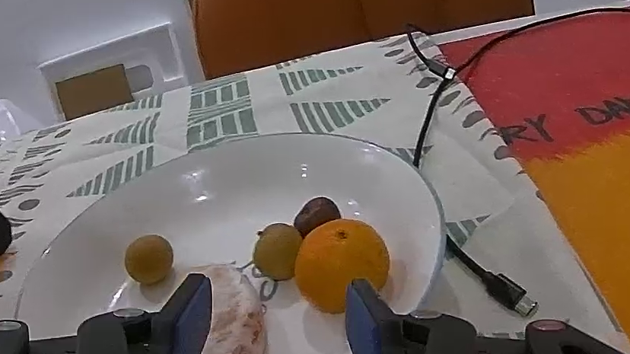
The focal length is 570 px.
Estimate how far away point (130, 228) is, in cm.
31.8
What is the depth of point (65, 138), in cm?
52.9
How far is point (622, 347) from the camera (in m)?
0.175
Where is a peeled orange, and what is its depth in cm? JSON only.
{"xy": [232, 335], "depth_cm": 22.2}
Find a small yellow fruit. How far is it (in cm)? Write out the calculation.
Location: (150, 259)
Edges: (149, 234), (149, 286)
Span in pixels = 286 - 234 = 52 px
Actual span ~ 2.8 cm
Depth = focal length * actual span / span in pixels = 570 * 2.8 / 52 = 30.7 cm
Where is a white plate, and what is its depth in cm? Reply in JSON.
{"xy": [77, 250], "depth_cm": 29.8}
